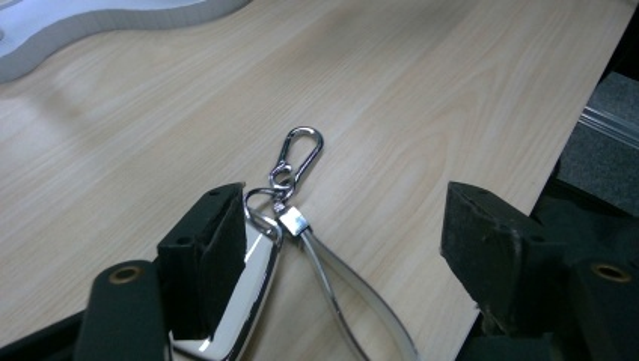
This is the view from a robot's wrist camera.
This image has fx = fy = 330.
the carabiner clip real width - 17 millimetres
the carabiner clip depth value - 175 millimetres
